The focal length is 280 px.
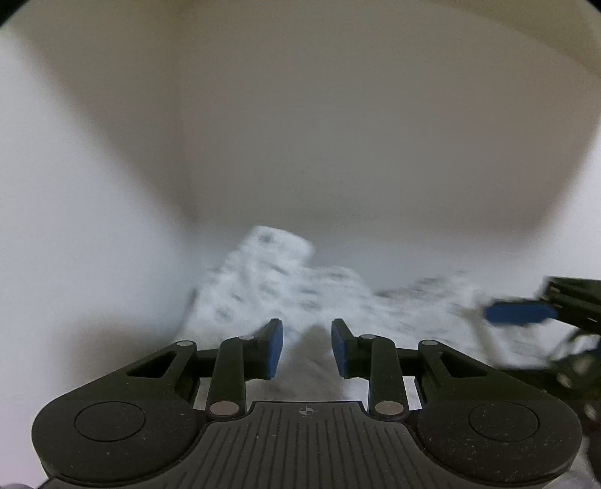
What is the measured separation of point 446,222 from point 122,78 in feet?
0.957

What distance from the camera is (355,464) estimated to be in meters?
0.042

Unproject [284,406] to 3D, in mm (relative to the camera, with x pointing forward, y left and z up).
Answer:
(62, 6, -36)

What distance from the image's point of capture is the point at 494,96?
0.574 feet

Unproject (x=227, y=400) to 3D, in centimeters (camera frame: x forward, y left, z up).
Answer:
(6.3, 2.0, -3.6)

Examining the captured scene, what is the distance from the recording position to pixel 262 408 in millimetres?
60

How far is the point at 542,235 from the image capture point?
9.02 inches

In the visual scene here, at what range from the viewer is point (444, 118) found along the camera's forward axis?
19.1 centimetres

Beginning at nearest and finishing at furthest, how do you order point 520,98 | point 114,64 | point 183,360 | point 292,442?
point 292,442 → point 183,360 → point 114,64 → point 520,98

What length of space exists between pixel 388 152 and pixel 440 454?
0.691 feet

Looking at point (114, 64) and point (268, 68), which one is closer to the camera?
point (114, 64)

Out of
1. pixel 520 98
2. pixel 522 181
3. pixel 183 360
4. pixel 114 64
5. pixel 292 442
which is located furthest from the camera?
pixel 522 181

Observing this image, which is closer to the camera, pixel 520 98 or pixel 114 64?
pixel 114 64

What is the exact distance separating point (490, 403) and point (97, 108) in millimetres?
238

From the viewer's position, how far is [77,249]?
12.6 centimetres

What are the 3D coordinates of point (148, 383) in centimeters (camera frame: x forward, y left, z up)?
(6.3, 4.4, -3.5)

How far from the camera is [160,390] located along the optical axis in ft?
0.199

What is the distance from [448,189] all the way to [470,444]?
0.716 ft

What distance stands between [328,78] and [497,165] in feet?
0.535

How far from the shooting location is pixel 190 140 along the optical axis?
0.709ft

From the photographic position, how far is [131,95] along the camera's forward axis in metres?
0.156

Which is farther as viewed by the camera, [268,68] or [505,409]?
[268,68]

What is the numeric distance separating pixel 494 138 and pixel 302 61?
172 mm
